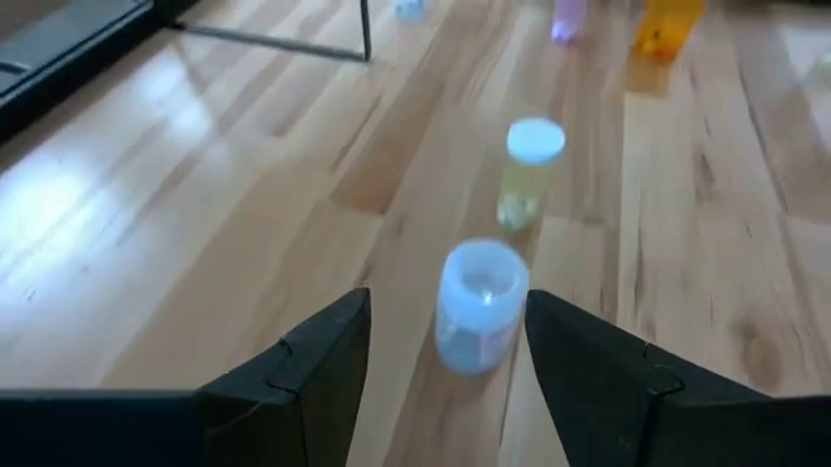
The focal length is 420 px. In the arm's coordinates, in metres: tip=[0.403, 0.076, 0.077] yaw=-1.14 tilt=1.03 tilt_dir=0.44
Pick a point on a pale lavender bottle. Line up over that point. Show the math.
Pale lavender bottle: pixel (481, 308)
Spot straight below the gripper: (444, 416)
Offset right in the picture ≈ 0.012 m
Offset up in the picture ≈ 0.021 m
Picture right, in the arm's axes = (cos(yaw), sin(yaw)) = (cos(-1.14), sin(-1.14)) = (0.418, -0.909)
Picture up, in the arm's axes = (-sin(yaw), cos(yaw)) = (0.909, 0.418)
Move = offset right * picture right + offset up * picture up = 0.012 * (0.418, -0.909) + 0.021 * (0.909, 0.418) = (0.024, -0.002) m
Goal = tip + move = (0.403, 0.076) + (0.024, -0.002) = (0.427, 0.074) m
Distance to move = sqrt(0.024^2 + (-0.002)^2) = 0.024 m
Lined up before moving (within 0.02 m)? 0.024 >= 0.02, so no
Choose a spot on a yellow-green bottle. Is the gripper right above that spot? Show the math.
Yellow-green bottle: pixel (530, 169)
Spot straight below the gripper: (444, 416)
Offset right in the picture ≈ 0.043 m
Offset up in the picture ≈ 0.099 m
Picture right, in the arm's axes = (cos(yaw), sin(yaw)) = (cos(-1.14), sin(-1.14)) = (0.418, -0.909)
Picture up, in the arm's axes = (-sin(yaw), cos(yaw)) = (0.909, 0.418)
Move = offset right * picture right + offset up * picture up = 0.043 * (0.418, -0.909) + 0.099 * (0.909, 0.418) = (0.108, 0.002) m
Goal = tip + move = (0.403, 0.076) + (0.108, 0.002) = (0.511, 0.078) m
Distance to move = sqrt(0.108^2 + 0.002^2) = 0.108 m
Lined up (within 0.02 m)? 0.108 >= 0.02, so no
